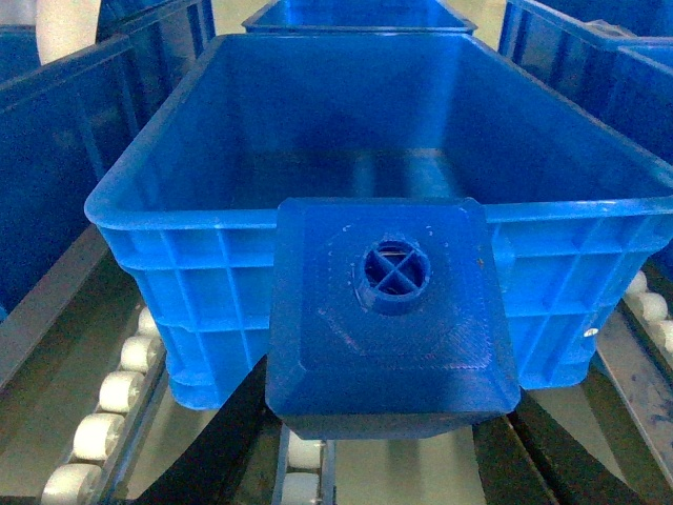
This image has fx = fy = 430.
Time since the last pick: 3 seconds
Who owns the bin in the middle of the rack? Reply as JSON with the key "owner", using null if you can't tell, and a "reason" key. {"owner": null, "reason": "The photo doesn't show who owns the bin, so I can't tell."}
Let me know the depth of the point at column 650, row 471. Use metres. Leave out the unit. 0.259
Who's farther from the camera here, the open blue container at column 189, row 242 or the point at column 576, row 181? point at column 576, row 181
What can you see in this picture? A gripper holds a blue boxy object with a round, cross-marked feature in front of an open blue bin, with pale rollers below and more blue bins around it.
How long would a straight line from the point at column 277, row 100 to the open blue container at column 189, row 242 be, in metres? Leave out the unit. 0.415
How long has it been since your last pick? It has been 3 seconds since the last pick.
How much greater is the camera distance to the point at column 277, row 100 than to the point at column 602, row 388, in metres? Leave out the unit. 0.258
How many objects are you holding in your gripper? You are holding one object.
